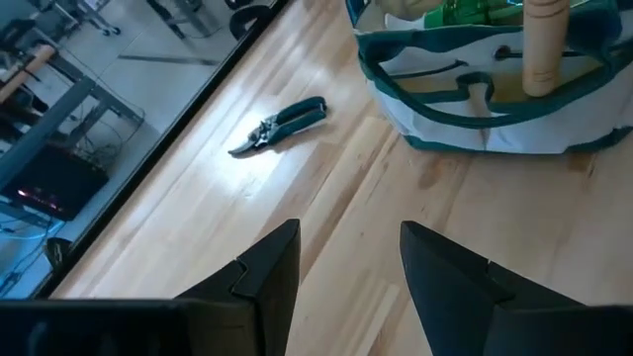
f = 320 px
Q: Measuring the gap starting at the wooden handle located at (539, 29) and ending at the gripper, which direction would the ruler point, from the camera's view, right or left?
A: left
Q: If the gripper swept sideways toward the wooden handle, which of its sides, left or right, would the gripper reach last, as seen from the camera?
A: right
Q: To move the bag located at (442, 72) toward the middle of the image, do I slide it left or right?
A: left
